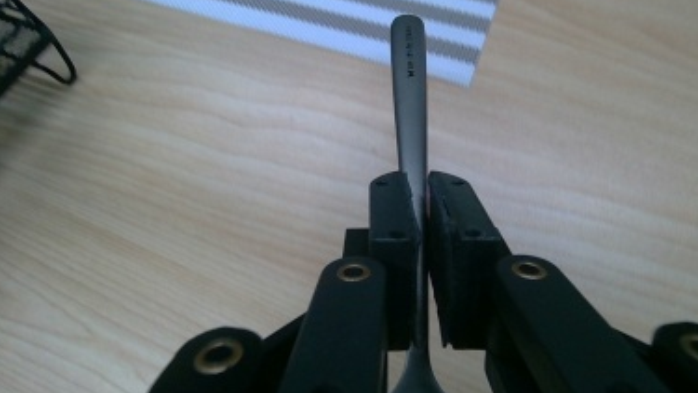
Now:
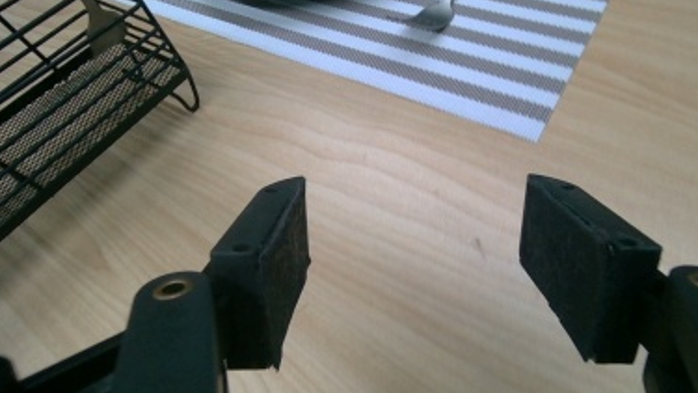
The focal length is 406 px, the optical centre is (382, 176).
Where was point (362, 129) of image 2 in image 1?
[283, 88]
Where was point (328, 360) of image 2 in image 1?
hidden
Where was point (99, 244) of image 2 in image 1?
out of view
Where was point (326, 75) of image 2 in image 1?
[231, 28]
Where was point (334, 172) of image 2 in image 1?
[259, 140]
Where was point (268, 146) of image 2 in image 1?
[176, 118]
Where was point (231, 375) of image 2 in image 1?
hidden
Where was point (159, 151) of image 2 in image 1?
[34, 138]
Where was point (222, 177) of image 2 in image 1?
[125, 162]
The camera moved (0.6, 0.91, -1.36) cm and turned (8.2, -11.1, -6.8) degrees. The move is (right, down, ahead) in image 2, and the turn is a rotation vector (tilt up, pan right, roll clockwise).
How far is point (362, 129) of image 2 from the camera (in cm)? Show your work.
Same point in image 1: (283, 88)
Lens distortion: small
Corrected for the turn = (283, 88) rotated by (-8.2, 11.1, 6.8) degrees = (372, 143)
Disparity in y = 143 - 129 = 14 px
Pixels from centre = 143 - 176 = -33 px
Depth = (focal length × move down - pixels from centre × move ahead) / disparity = (406 × 0.91 - (-33) × (-1.36)) / 14 = (369.46 - 44.88) / 14 = 324.58 / 14 = 23.2 cm
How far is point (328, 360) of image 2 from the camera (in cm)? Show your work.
Same point in image 1: hidden, so can't triangulate
Depth ≈ 16.5 cm
